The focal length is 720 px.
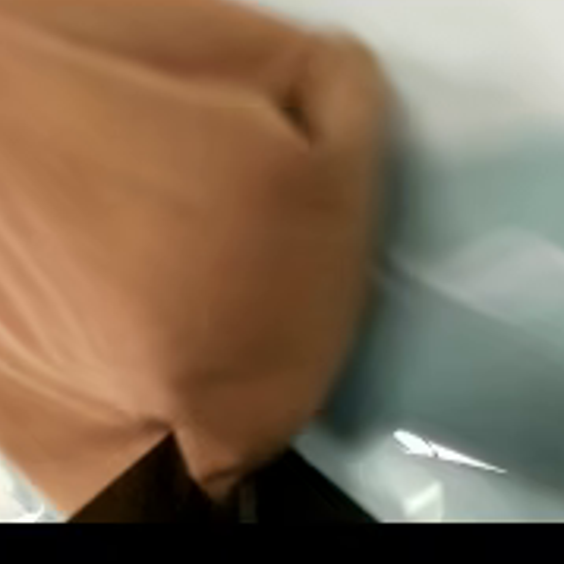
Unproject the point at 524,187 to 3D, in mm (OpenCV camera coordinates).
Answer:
(36, -14, 111)

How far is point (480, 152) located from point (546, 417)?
46 mm

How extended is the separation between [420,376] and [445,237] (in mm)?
31

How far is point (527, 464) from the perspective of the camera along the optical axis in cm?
13.3

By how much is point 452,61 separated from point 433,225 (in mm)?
28

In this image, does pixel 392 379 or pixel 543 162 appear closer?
pixel 543 162

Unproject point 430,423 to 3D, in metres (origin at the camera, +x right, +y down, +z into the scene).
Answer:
(0.029, 0.028, 0.146)

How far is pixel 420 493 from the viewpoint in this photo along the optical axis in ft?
0.52

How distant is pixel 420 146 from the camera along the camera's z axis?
0.12 metres

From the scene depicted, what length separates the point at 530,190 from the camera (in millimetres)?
111

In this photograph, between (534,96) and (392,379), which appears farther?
(392,379)

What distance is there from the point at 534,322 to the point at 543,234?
1.6cm

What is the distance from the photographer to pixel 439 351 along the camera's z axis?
5.39 inches

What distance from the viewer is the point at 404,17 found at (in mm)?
113

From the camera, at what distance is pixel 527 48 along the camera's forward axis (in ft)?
0.33

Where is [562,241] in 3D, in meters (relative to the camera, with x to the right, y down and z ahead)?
(0.041, -0.006, 0.111)

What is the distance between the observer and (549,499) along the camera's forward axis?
133 mm

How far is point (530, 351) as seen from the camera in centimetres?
12.3
